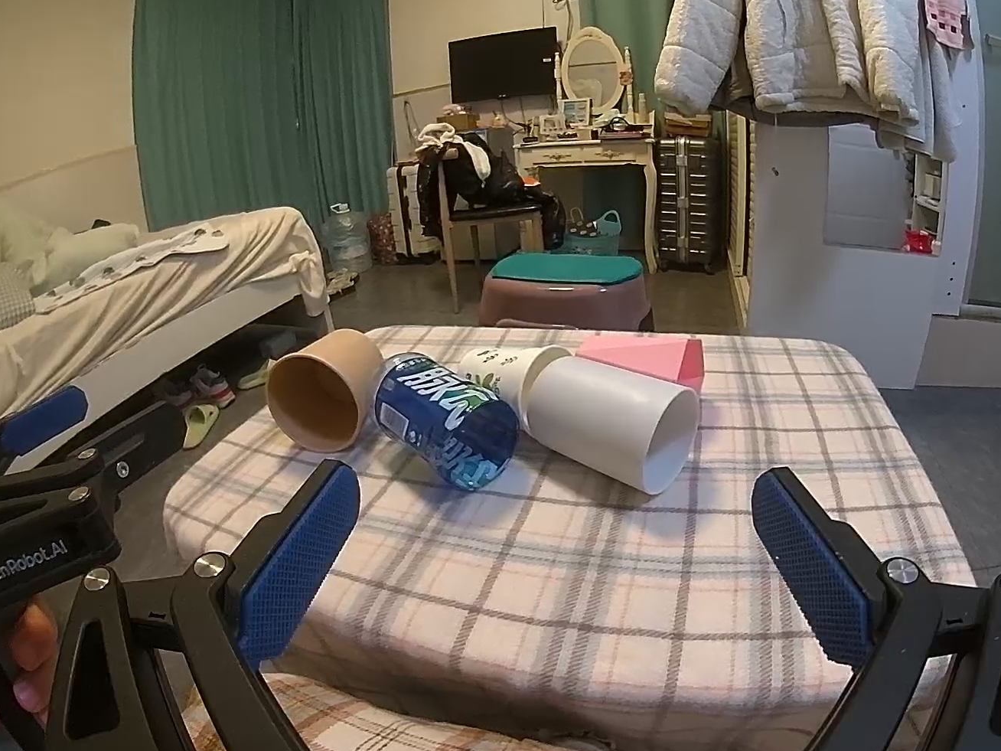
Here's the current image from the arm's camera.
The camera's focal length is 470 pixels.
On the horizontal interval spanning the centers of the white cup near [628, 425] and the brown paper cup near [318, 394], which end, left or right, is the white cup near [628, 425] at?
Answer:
right
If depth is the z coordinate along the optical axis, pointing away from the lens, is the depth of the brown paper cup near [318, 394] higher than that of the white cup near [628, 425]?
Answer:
yes
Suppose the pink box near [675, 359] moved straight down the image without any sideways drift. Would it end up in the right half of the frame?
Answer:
yes
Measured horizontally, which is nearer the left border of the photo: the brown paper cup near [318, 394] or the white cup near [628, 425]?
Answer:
the brown paper cup
